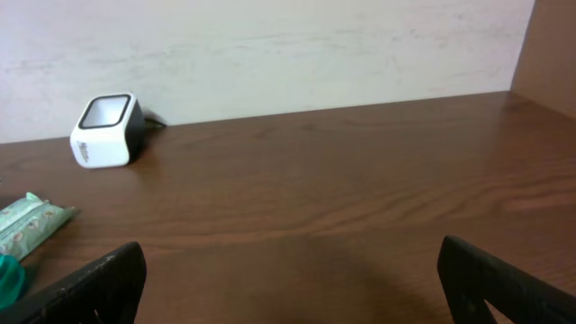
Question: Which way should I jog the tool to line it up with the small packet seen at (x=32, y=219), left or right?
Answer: left

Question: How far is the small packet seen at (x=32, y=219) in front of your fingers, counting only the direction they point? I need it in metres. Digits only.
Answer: 0.20

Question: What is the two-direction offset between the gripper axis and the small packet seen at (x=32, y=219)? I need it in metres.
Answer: 0.29 left and 0.13 down

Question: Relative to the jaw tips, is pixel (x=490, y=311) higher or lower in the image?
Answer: lower

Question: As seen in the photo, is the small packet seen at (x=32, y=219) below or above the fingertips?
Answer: above

